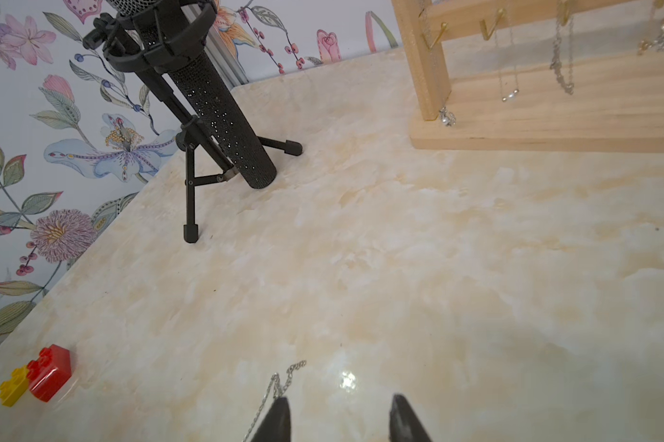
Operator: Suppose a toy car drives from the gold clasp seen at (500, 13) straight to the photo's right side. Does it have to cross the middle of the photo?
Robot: no
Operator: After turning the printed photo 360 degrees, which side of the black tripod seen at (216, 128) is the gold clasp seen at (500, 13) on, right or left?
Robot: right
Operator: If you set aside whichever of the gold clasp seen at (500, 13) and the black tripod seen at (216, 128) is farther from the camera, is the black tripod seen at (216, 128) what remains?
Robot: no
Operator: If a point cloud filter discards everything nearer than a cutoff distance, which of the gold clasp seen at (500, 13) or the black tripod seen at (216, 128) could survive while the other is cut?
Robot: the black tripod
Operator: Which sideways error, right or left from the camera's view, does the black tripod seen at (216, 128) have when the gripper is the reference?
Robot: left
